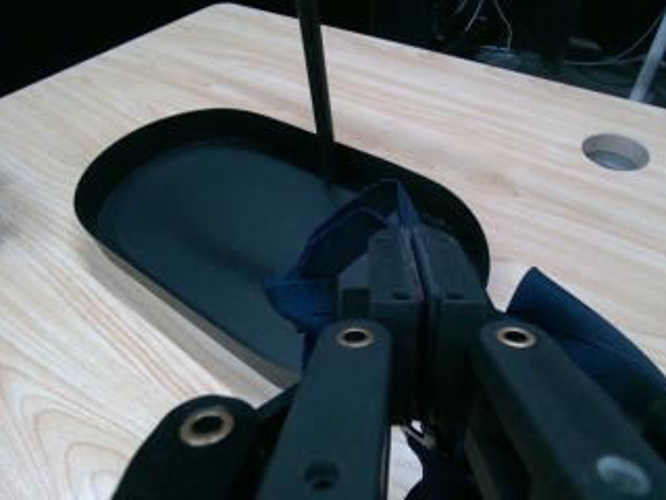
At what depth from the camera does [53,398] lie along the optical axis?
0.816ft

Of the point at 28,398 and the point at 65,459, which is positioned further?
the point at 28,398

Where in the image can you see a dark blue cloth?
[348, 244]

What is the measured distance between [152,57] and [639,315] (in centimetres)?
54.2

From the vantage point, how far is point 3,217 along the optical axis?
0.360 m

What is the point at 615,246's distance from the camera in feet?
0.891

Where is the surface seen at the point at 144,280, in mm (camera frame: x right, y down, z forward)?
(-108, 17, 271)

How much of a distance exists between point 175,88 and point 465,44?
146.6 centimetres

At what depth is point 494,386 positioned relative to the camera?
64 millimetres

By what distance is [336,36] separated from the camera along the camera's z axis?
522mm

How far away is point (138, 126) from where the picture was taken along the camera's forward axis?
1.415 feet

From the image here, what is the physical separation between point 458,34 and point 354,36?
1332mm

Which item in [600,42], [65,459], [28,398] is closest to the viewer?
[65,459]

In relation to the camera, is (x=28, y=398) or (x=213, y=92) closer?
(x=28, y=398)

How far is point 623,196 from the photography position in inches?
11.85

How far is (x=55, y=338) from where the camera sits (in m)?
0.276

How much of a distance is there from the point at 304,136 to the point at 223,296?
0.136 metres

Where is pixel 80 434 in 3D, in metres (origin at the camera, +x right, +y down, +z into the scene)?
(-0.124, 0.091, 0.234)
